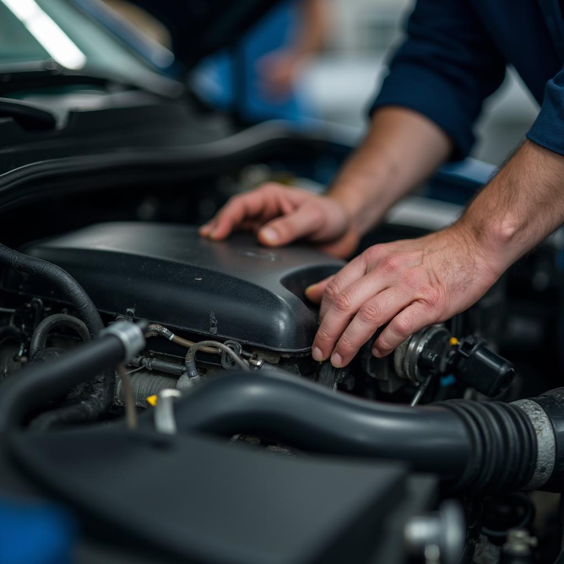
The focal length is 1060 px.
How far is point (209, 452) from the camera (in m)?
0.91
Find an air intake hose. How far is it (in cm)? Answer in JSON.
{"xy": [373, 429], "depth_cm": 105.1}
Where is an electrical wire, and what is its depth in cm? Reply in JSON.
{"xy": [177, 338], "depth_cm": 127.2}
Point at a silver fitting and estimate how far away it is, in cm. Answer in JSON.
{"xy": [541, 442], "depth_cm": 113.7}
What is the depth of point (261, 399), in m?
1.04
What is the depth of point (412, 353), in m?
1.30
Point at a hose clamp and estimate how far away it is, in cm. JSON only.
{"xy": [126, 337], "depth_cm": 103.9}
